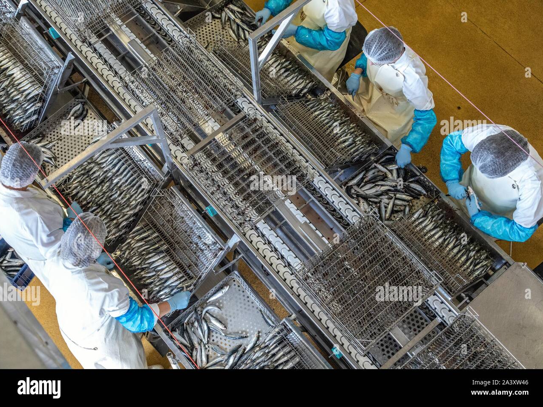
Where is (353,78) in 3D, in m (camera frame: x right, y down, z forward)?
(0.87, -1.32, 4.86)

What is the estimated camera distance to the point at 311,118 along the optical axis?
14.5 ft

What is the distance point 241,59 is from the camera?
4517 millimetres

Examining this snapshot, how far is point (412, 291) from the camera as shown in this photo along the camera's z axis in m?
3.38

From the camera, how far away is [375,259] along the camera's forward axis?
3.43 metres

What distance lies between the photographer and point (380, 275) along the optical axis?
3337 mm

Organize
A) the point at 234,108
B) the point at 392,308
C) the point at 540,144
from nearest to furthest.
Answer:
1. the point at 392,308
2. the point at 234,108
3. the point at 540,144

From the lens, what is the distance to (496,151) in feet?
12.0

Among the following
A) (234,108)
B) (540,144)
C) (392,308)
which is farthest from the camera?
(540,144)

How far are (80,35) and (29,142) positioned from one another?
112cm

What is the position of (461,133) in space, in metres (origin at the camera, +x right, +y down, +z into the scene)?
(1.73, -0.64, 4.18)

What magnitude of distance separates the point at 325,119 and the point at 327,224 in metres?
1.16

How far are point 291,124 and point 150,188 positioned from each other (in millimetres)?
1444

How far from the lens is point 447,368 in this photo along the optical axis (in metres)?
3.22

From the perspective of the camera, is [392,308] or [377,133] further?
[377,133]

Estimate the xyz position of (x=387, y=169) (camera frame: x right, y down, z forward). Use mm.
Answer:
(1094, -320, 4325)

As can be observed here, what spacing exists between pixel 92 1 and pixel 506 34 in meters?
5.33

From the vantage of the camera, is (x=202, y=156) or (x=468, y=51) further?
(x=468, y=51)

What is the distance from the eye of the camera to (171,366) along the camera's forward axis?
14.3ft

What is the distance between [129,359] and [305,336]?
150 centimetres

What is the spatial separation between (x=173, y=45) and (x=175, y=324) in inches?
94.1

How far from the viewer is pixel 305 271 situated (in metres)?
3.37

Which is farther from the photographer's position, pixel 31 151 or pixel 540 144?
pixel 540 144
